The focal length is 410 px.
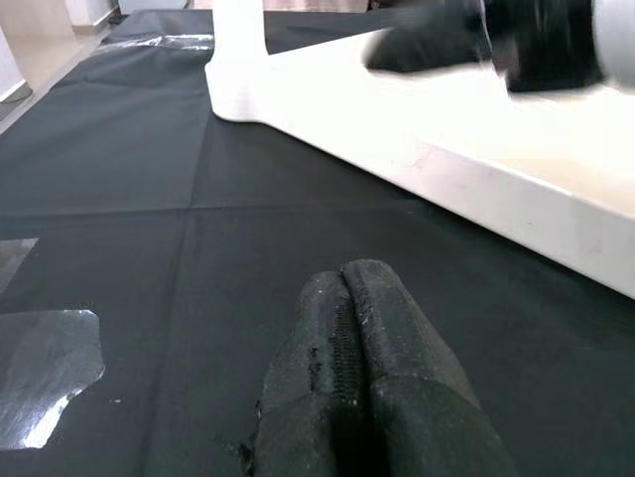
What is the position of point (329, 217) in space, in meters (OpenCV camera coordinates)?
(0.007, -0.014, 0.280)

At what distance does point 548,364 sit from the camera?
0.201 metres

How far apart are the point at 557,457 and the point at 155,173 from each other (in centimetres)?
30.9

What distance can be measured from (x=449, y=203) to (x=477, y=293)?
0.068 meters

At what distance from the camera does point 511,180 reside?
22.8cm

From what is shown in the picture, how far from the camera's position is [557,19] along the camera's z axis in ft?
0.543

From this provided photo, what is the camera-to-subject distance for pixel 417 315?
0.071 metres

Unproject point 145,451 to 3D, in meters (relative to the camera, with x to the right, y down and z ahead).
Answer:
(-0.070, 0.086, 0.161)

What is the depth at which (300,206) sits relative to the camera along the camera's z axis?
0.947 ft

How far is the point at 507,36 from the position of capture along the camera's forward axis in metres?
0.180

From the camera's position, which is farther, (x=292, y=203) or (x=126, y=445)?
(x=292, y=203)

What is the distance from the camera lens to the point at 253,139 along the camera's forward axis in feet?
1.182

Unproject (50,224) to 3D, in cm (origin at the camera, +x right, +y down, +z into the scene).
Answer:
(-17.9, -0.9, 26.6)

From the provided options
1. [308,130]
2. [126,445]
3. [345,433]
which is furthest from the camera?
[308,130]

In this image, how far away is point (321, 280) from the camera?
8.6 centimetres

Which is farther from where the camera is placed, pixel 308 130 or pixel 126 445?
pixel 308 130

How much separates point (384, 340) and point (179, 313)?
17.0cm

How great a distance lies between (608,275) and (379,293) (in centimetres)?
20.4

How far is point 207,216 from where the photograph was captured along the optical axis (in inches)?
10.92

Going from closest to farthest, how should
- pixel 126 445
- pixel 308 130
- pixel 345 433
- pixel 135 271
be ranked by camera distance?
pixel 345 433 < pixel 126 445 < pixel 135 271 < pixel 308 130

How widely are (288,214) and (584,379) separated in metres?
0.194

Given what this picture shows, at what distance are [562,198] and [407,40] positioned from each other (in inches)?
4.58
